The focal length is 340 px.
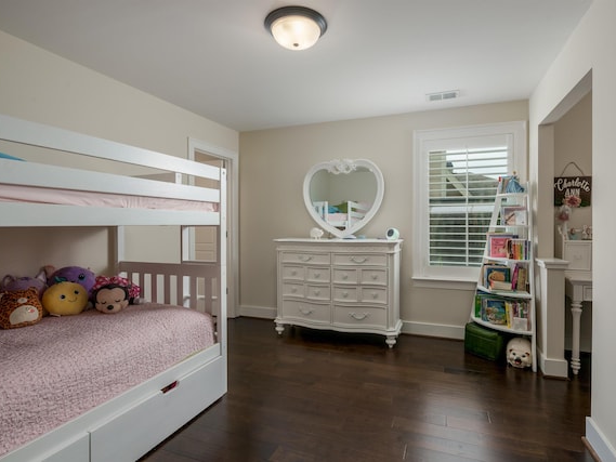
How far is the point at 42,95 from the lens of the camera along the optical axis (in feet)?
7.76

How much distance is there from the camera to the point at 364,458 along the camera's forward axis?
167cm

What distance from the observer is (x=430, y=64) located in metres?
2.46

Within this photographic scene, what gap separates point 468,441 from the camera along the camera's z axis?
1.78m

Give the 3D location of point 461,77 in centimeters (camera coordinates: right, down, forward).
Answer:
(123, -123, 267)

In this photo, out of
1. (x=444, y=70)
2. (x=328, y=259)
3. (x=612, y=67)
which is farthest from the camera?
(x=328, y=259)

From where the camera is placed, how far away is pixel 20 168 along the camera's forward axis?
1.27m

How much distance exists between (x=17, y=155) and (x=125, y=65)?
3.12ft

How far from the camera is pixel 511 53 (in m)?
2.27

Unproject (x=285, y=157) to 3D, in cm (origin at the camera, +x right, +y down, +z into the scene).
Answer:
(-27, -90, 415)

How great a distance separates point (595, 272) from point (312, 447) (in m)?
1.74

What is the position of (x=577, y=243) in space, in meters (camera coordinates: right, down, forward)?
(2.32, 0.11, 2.82)

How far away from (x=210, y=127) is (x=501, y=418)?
147 inches

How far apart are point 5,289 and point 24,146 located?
91cm

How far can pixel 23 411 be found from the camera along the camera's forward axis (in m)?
1.27

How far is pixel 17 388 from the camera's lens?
4.17ft

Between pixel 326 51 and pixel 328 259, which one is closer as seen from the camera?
pixel 326 51

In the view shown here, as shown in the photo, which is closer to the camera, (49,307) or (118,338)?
(118,338)

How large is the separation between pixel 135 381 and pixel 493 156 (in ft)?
11.1

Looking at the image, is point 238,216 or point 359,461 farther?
point 238,216

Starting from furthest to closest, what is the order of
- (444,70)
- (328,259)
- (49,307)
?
(328,259)
(444,70)
(49,307)

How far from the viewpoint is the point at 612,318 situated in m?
1.53

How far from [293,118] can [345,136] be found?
61cm
